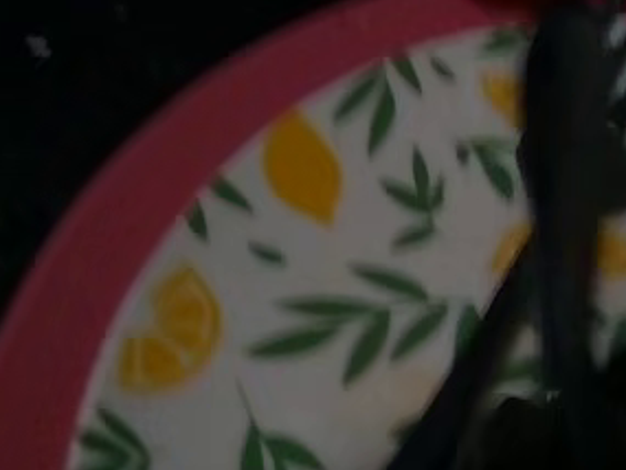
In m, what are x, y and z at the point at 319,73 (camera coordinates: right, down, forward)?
(0.002, -0.028, 0.157)

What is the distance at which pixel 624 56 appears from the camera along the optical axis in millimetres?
164

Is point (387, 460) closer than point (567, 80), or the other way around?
point (387, 460)

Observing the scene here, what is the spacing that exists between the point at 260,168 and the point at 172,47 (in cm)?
4.6

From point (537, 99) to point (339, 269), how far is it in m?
0.050

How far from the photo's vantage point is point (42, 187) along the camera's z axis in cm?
15.9

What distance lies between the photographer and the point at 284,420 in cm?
12.5

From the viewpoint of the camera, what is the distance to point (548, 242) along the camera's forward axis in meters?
0.141

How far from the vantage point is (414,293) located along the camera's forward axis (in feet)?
0.451

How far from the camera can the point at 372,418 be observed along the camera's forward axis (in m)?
0.125

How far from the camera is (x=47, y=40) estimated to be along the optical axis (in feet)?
0.592

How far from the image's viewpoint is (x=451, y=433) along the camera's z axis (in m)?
0.122

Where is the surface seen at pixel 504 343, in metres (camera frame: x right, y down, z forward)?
(0.029, 0.016, 0.130)

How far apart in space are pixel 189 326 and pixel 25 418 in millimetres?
25

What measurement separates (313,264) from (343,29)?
4.8 cm

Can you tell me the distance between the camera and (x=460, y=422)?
123 mm

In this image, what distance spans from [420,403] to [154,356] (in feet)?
0.124

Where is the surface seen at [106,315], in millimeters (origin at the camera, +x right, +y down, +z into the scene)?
(-28, 11, 130)

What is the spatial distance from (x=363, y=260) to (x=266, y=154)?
24 mm

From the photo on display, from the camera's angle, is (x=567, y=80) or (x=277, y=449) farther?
(x=567, y=80)
